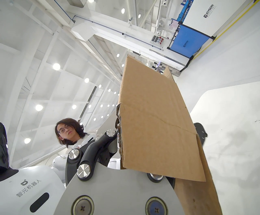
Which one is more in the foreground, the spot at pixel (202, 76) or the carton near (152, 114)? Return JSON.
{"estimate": "carton near (152, 114)"}

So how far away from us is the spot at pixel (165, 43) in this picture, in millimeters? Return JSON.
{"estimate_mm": 3542}

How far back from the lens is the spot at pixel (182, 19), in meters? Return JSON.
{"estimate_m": 2.506}

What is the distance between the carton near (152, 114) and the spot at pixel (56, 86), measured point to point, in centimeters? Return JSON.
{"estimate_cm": 407.2}

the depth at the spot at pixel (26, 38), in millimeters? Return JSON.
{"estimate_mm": 2354}

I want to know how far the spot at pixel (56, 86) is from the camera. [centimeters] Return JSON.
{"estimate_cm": 333.9}

